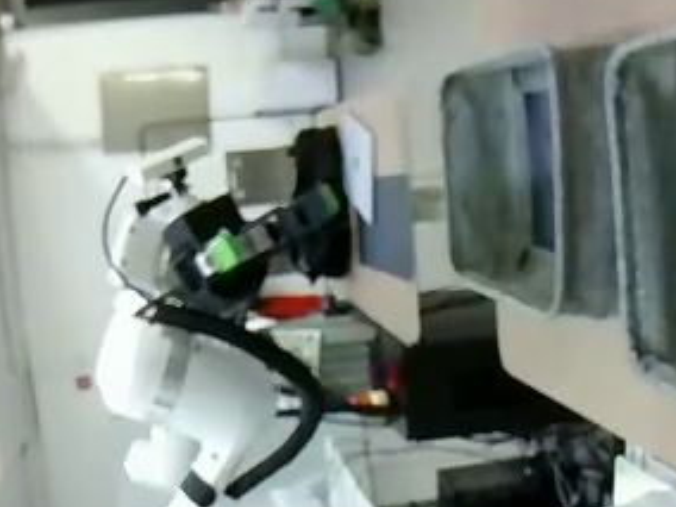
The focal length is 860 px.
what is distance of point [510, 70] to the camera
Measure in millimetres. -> 890 mm
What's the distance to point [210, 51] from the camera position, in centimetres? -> 620.2 cm
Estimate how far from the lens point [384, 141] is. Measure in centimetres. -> 202.3 cm
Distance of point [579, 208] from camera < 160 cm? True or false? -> true
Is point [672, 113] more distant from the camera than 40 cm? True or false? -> true
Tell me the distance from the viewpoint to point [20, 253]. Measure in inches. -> 236.4 in
